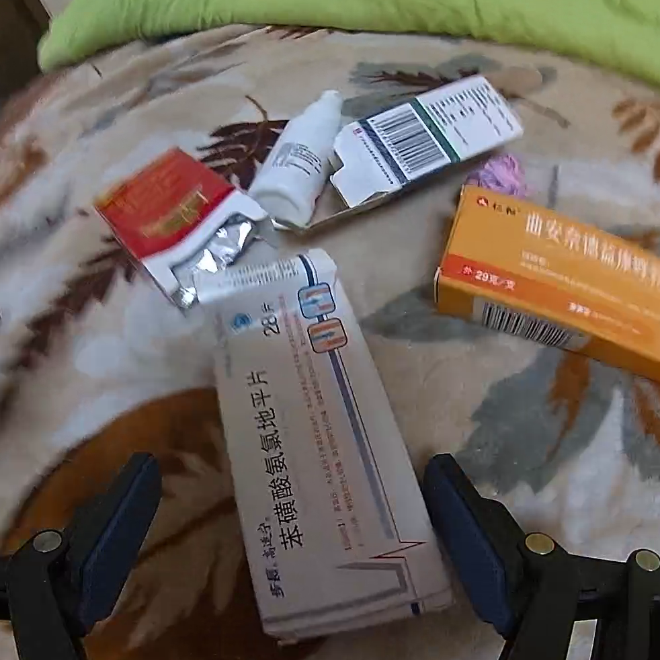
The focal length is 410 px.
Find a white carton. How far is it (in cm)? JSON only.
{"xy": [338, 533], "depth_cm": 9.9}
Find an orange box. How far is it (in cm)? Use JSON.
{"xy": [525, 269], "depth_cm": 11.7}
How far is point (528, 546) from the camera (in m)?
0.069
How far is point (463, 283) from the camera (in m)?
0.122
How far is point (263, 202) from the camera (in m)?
0.166
